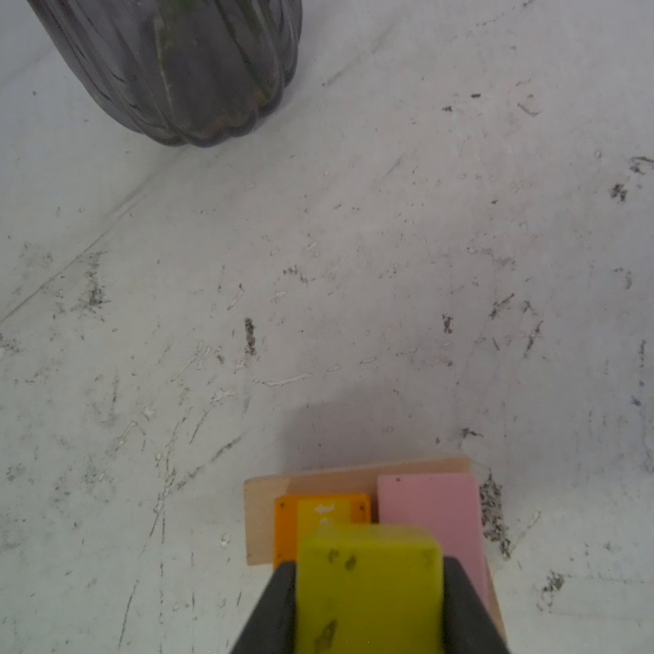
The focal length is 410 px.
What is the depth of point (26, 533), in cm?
16.1
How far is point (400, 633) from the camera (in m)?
0.077
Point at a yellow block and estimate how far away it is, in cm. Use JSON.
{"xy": [369, 579], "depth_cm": 8.0}
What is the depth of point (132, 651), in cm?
15.2
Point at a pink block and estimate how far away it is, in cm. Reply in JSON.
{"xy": [433, 501], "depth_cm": 11.8}
